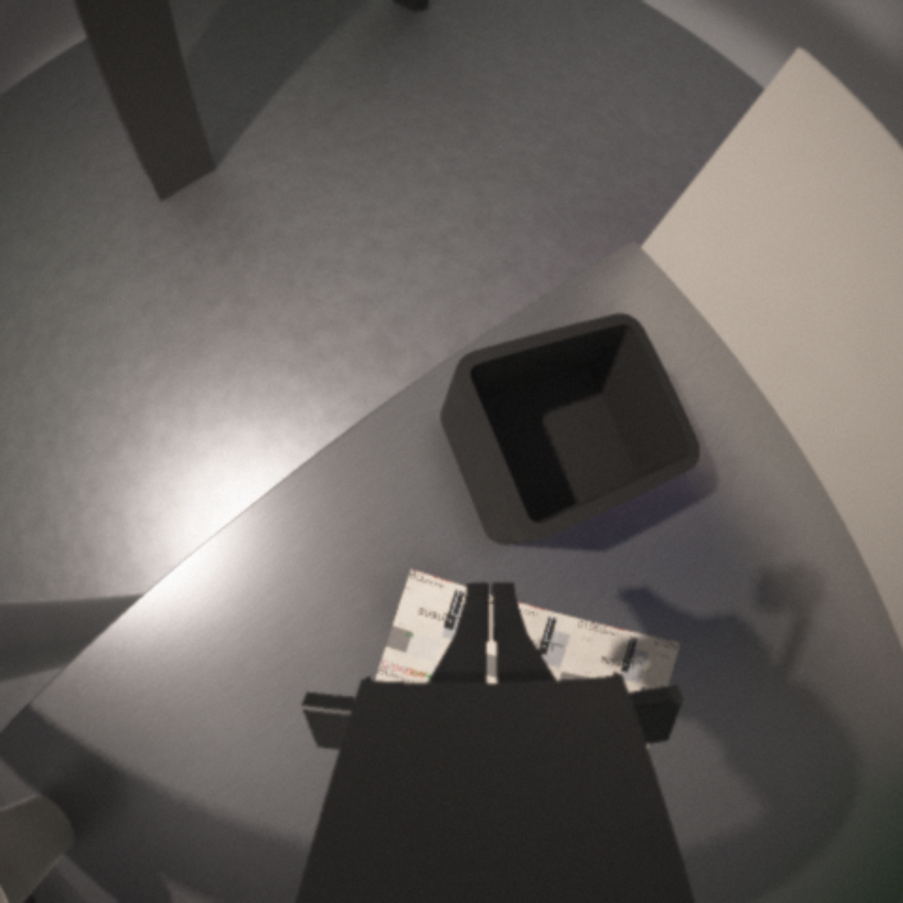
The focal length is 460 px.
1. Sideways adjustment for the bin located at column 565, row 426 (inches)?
2.2 to the right
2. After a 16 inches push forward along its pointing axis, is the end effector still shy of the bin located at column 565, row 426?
No
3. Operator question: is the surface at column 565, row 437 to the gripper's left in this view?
No
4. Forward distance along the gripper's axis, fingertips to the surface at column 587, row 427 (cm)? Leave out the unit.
18.7
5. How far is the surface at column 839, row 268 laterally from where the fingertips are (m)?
0.331 to the right
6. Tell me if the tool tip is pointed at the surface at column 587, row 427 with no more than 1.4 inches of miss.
No
